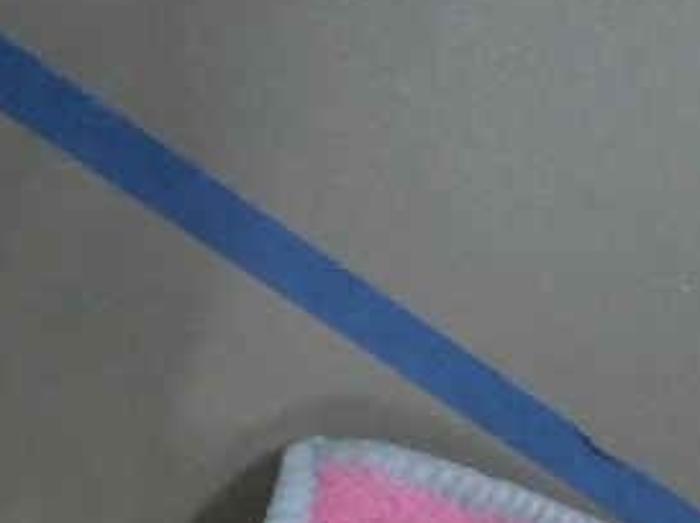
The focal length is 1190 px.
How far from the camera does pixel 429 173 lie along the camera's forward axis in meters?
0.213

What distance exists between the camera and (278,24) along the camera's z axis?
200 mm

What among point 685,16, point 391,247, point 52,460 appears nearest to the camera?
point 52,460

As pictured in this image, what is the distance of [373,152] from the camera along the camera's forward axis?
0.208 m

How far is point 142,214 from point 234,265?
0.018 metres

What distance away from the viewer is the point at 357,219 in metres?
0.207

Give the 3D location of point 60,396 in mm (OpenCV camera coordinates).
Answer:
(-46, 21, 184)

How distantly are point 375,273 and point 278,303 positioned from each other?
0.019 meters

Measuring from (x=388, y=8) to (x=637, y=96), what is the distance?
0.054m

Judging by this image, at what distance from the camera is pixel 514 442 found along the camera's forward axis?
0.222 m

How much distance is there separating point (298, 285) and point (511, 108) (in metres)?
0.053

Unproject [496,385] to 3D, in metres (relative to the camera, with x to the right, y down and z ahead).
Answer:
(0.026, 0.022, 0.220)

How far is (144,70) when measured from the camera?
0.190 meters

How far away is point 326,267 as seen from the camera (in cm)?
20.4

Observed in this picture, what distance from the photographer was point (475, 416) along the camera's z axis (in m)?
0.218

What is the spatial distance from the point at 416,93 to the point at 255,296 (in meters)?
0.047

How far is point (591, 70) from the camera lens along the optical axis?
0.746 ft

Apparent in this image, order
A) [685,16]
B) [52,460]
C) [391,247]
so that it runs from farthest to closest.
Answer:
[685,16] → [391,247] → [52,460]

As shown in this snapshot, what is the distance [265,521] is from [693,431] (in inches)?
3.69

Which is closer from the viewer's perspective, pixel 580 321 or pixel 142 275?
pixel 142 275

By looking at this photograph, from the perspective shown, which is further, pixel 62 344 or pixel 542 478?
pixel 542 478

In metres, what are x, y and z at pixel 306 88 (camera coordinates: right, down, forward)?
(-0.007, -0.029, 0.202)
